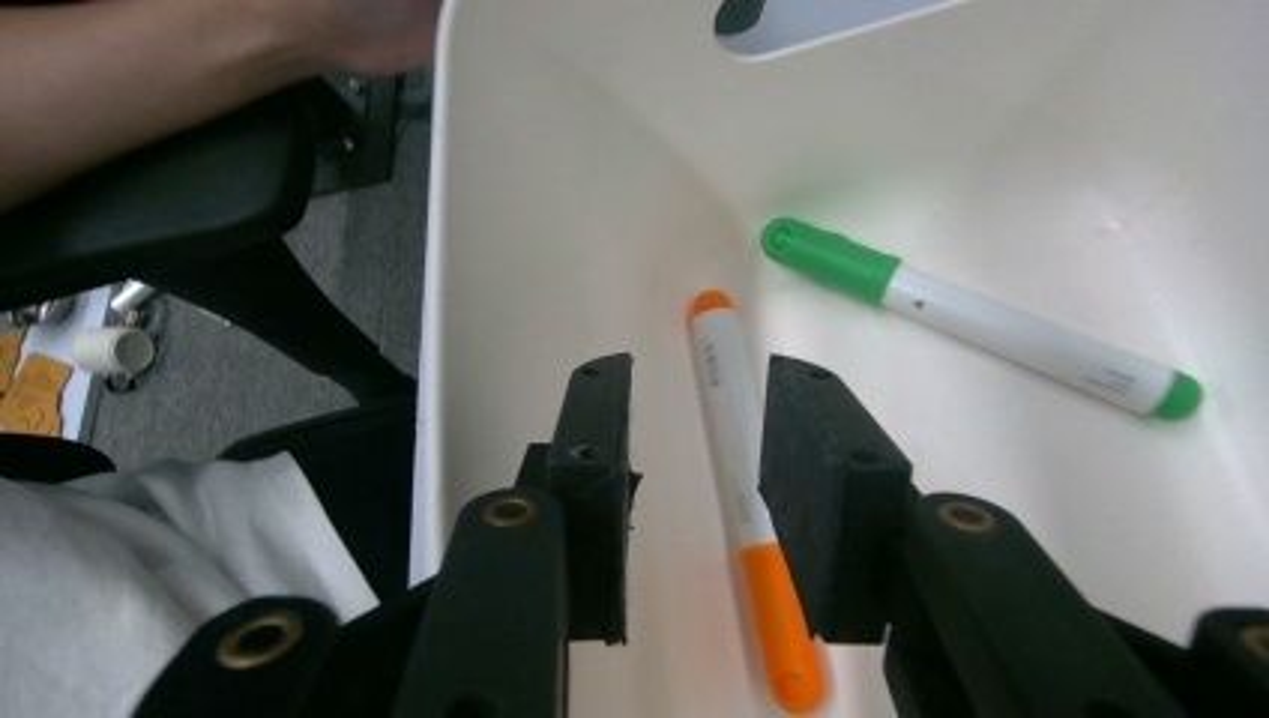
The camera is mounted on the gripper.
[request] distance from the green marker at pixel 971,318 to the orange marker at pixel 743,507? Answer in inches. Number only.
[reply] 3.7
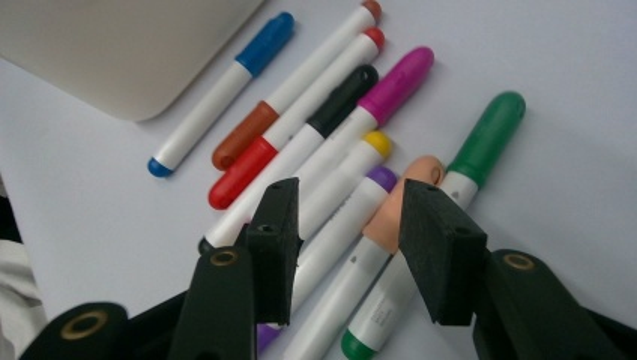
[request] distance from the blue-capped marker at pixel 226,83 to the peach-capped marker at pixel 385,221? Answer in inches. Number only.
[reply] 5.4
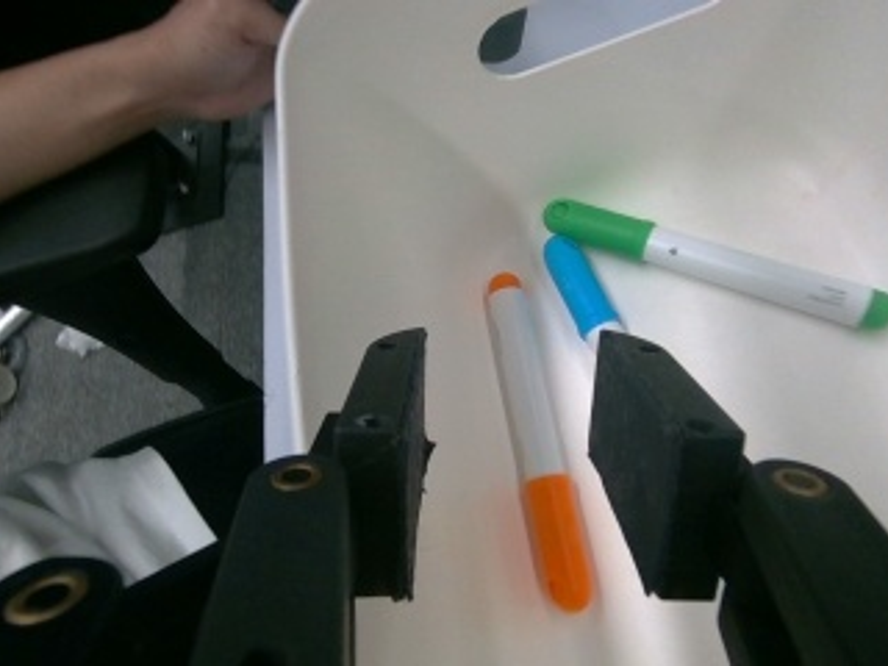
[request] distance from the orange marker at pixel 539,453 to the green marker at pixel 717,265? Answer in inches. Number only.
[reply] 4.0
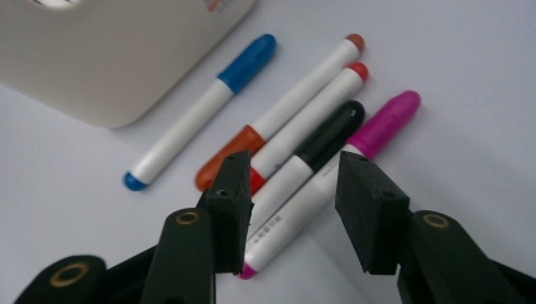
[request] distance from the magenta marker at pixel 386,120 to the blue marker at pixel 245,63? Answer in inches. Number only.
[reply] 3.7
